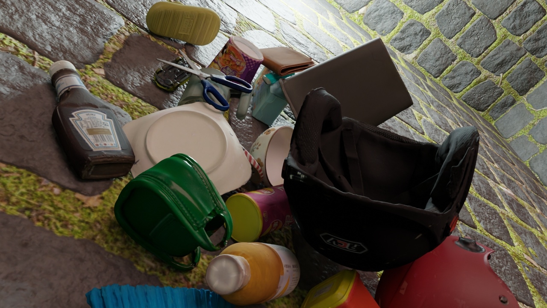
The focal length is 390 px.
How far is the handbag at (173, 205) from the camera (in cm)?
44.2
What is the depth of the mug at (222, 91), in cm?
69.7
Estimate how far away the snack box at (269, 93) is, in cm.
90.4
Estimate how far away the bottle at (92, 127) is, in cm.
52.9
